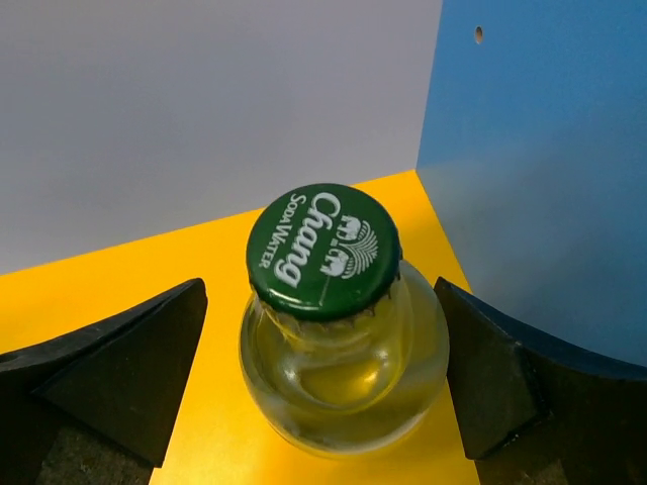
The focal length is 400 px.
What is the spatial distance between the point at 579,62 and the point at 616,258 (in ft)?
0.19

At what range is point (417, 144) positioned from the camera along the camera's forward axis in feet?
0.86

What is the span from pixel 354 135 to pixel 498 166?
0.315 feet

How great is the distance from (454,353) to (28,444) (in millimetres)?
105

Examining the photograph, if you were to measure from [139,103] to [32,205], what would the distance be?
0.10m

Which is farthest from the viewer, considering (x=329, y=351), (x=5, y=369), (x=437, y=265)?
(x=437, y=265)

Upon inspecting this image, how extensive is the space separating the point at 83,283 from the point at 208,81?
0.538ft

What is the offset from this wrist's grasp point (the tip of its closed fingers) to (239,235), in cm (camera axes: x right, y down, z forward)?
(-5.7, -2.1, 11.8)

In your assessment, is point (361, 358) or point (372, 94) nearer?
point (361, 358)

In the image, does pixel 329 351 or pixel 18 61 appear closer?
pixel 329 351

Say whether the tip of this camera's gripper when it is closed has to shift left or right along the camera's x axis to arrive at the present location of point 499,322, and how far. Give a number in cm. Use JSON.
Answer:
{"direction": "right", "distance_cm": 4.7}

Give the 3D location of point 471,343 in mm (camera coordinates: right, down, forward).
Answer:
(38, 28, 107)

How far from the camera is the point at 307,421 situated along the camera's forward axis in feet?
0.34

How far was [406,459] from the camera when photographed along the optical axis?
197mm

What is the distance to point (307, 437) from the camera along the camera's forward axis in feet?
0.34

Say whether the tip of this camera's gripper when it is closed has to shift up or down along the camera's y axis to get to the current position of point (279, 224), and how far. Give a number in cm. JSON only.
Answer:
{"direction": "up", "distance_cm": 2.2}

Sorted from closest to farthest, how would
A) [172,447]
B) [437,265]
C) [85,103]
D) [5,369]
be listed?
[5,369] → [85,103] → [172,447] → [437,265]

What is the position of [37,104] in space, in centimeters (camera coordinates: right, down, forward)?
(-13.1, -6.1, 17.5)

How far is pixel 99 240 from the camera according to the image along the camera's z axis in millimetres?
262

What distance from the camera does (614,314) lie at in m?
0.12

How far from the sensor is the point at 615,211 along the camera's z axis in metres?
0.11

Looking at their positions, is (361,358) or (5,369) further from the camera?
(361,358)

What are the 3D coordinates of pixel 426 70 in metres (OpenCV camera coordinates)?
(0.051, -0.091, 0.212)

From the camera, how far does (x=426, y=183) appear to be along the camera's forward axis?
26.8 centimetres

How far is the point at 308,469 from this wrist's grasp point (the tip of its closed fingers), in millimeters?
108

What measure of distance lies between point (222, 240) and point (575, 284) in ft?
0.67

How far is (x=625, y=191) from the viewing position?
0.352 feet
